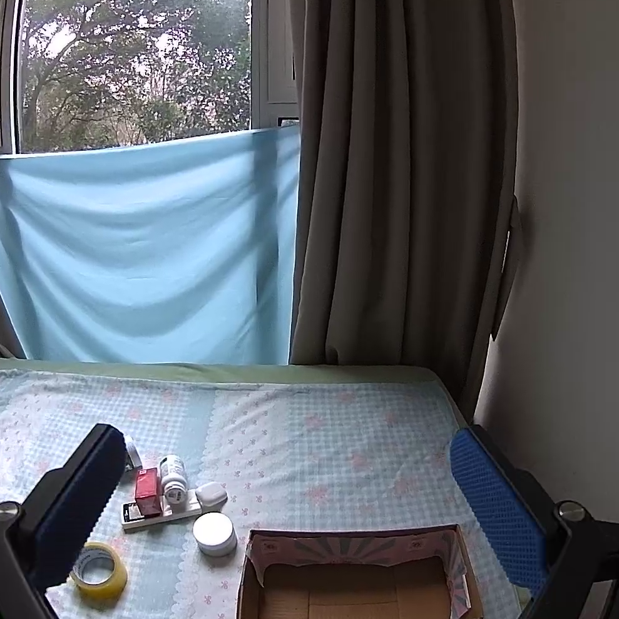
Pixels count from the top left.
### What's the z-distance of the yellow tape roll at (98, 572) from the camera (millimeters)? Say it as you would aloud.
Four hundred ninety-five millimetres.

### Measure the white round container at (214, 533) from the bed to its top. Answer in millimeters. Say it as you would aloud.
Thirty-six millimetres.

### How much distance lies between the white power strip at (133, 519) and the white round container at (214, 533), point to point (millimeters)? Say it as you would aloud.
One hundred sixty-four millimetres.

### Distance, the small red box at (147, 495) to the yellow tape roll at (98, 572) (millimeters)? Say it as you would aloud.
One hundred seventy-seven millimetres.

